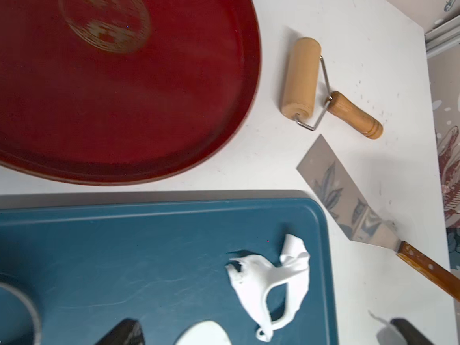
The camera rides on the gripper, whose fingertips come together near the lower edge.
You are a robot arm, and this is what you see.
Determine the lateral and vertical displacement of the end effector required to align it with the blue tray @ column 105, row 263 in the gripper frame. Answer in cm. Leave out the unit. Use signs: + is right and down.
-13.1, 6.6
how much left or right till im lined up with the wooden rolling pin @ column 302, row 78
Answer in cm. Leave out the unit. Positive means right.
4.3
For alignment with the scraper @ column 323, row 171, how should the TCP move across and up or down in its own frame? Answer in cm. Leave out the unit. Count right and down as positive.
7.9, 7.3
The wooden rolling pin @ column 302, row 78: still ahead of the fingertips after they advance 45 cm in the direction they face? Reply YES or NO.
NO
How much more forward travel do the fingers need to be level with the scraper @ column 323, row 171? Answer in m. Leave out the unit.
0.276
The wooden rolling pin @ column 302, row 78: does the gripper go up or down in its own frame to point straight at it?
up
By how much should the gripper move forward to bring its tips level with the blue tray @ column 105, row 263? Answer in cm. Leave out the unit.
10.0
